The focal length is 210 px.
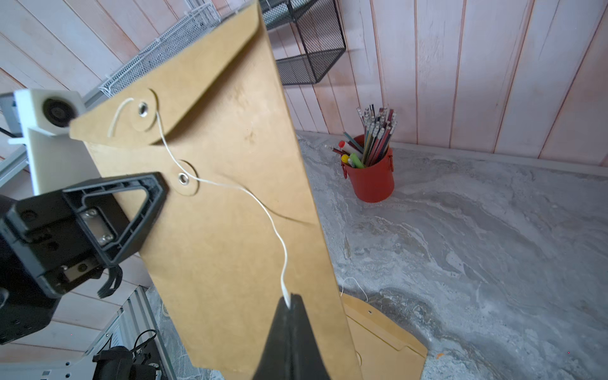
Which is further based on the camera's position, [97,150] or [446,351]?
[446,351]

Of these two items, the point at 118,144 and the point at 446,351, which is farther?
the point at 446,351

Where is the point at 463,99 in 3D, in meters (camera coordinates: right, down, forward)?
(0.350, -0.166, 0.432)

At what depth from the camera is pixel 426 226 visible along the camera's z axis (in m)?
0.412

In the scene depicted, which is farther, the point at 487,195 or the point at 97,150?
the point at 487,195

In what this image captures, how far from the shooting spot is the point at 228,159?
12.1 cm

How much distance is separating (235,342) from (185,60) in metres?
0.196

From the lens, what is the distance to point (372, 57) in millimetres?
478

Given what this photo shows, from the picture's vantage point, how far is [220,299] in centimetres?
16.7

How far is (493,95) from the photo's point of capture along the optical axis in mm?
397

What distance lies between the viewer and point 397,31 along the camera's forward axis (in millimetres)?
417

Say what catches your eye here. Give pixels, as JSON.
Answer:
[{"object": "white string", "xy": [285, 254]}]

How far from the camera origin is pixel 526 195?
1.198 ft

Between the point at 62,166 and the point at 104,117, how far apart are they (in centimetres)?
7.2

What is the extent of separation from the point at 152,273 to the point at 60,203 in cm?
8.1

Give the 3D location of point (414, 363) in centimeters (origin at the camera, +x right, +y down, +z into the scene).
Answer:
(18.1, 24.2, 31.3)

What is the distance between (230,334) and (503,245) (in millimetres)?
428

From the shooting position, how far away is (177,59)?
0.365ft
